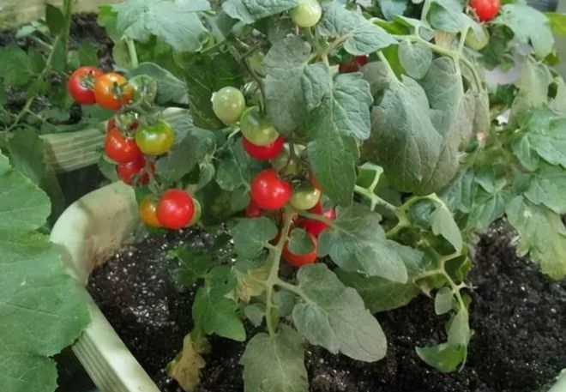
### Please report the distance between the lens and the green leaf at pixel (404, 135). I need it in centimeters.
67.9 centimetres

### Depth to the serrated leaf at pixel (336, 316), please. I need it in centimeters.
73.9 centimetres

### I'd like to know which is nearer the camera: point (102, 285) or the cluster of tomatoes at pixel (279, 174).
the cluster of tomatoes at pixel (279, 174)

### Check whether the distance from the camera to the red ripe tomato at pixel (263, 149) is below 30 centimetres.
no

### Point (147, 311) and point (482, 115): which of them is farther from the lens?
point (147, 311)

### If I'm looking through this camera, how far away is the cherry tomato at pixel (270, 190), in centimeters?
71.5 centimetres

